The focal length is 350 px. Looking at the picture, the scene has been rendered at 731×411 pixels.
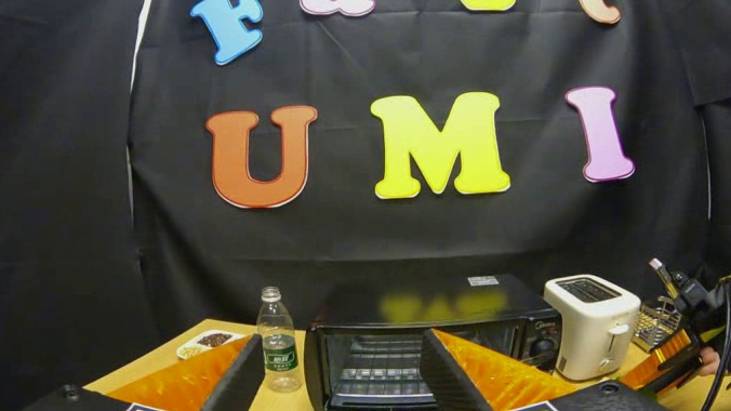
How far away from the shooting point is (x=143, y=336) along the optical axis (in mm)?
807

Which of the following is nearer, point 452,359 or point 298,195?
point 452,359

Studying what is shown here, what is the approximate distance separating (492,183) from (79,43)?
1.241 metres

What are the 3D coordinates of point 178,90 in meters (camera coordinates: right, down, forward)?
(-0.569, -0.398, 0.896)

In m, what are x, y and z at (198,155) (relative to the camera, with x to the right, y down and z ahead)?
(-0.475, -0.160, 0.895)

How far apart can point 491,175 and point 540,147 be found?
6.39 inches

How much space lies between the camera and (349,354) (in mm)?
559

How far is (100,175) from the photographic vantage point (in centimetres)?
73.8

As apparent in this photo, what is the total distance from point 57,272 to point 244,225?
0.549m

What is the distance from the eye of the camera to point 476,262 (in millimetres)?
832

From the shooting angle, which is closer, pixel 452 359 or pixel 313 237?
pixel 452 359

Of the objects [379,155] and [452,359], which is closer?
[452,359]

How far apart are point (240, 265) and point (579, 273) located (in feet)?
2.980

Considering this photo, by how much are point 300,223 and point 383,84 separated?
0.475m

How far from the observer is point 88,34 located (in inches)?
25.16

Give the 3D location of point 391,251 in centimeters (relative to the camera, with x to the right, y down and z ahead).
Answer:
(6.7, 13.2, 86.3)

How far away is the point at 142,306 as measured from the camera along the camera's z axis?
32.51 inches

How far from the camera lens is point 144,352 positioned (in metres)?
0.797

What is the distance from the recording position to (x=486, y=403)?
0.082m

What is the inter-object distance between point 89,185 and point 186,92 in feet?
1.416

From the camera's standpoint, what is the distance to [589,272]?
0.767 m
